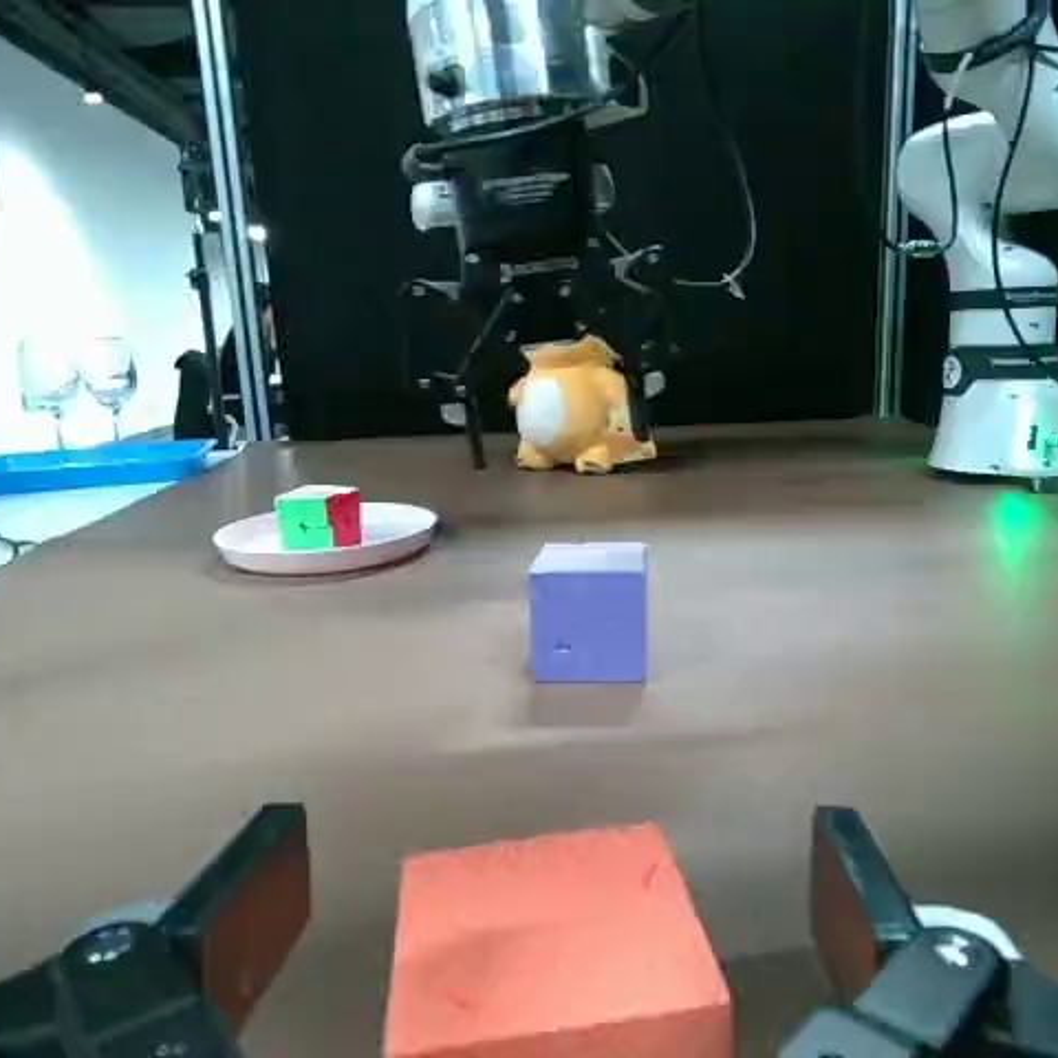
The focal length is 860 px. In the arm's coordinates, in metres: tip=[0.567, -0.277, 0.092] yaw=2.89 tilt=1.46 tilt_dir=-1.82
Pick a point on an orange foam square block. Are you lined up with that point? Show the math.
Orange foam square block: pixel (558, 946)
Where the gripper would land, going straight down: (574, 962)
Error right in the image ~ -0.003 m
Error up in the image ~ 0.004 m
Image right, in the arm's axes = (cos(yaw), sin(yaw)) = (cos(2.89), sin(2.89)) = (-0.969, 0.249)
Image up, in the arm's axes = (-sin(yaw), cos(yaw)) = (-0.249, -0.969)
Move = error right * image right + error up * image up = -0.003 * (-0.969, 0.249) + 0.004 * (-0.249, -0.969) = (0.002, -0.005) m
Goal = tip + move = (0.567, -0.277) + (0.002, -0.005) = (0.569, -0.282) m
Distance to move = sqrt(0.002**2 + (-0.005)**2) = 0.005 m
Lined up (within 0.02 m)? 0.005 < 0.02, so yes
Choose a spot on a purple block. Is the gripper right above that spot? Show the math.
Purple block: pixel (585, 585)
Where the gripper would land, going straight down: (574, 962)
Error right in the image ~ -0.011 m
Error up in the image ~ 0.274 m
Image right, in the arm's axes = (cos(yaw), sin(yaw)) = (cos(2.89), sin(2.89)) = (-0.969, 0.249)
Image up, in the arm's axes = (-sin(yaw), cos(yaw)) = (-0.249, -0.969)
Move = error right * image right + error up * image up = -0.011 * (-0.969, 0.249) + 0.274 * (-0.249, -0.969) = (-0.058, -0.268) m
Goal = tip + move = (0.567, -0.277) + (-0.058, -0.268) = (0.509, -0.545) m
Distance to move = sqrt((-0.058)**2 + (-0.268)**2) = 0.274 m
Lined up (within 0.02 m)? 0.274 >= 0.02, so no
